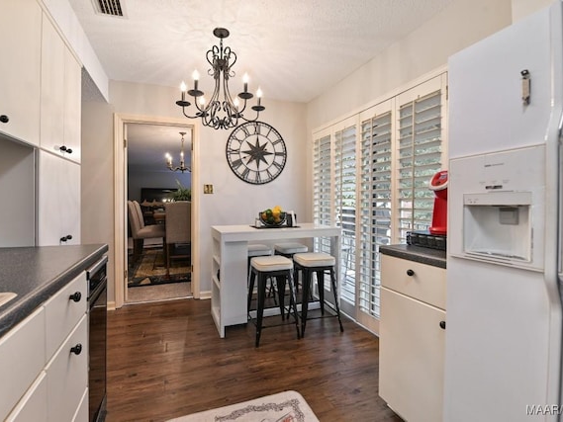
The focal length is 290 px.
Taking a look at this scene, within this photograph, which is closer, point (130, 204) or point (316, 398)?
point (316, 398)

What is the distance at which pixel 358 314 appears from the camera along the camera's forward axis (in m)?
2.86

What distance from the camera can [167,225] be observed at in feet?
14.2

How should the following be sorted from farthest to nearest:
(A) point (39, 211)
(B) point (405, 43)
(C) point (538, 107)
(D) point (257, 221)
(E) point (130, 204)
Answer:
1. (E) point (130, 204)
2. (D) point (257, 221)
3. (B) point (405, 43)
4. (A) point (39, 211)
5. (C) point (538, 107)

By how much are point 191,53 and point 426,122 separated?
2.05m

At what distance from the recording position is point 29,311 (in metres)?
0.73

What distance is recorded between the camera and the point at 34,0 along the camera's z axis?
1469 millimetres

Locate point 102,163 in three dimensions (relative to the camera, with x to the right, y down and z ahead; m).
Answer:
(-1.95, -0.52, 3.12)

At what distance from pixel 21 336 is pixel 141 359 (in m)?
1.73

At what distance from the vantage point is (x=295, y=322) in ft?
8.77

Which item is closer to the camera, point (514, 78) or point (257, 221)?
point (514, 78)

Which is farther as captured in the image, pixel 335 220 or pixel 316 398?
pixel 335 220

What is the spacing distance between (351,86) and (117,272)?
10.6 feet

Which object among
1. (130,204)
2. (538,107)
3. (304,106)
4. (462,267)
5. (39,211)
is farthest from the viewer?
(130,204)

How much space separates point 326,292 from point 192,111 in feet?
8.71

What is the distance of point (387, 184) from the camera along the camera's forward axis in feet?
8.12

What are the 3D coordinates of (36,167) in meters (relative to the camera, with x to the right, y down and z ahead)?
(-1.33, -0.24, 1.54)

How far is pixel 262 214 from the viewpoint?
2.86 meters

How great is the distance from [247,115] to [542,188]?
3207 millimetres

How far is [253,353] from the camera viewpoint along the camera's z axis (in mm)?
2288

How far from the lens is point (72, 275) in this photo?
105 cm

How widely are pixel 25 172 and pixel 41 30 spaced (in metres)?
0.78

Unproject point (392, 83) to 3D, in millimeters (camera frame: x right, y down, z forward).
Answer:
(939, -1086, 2515)
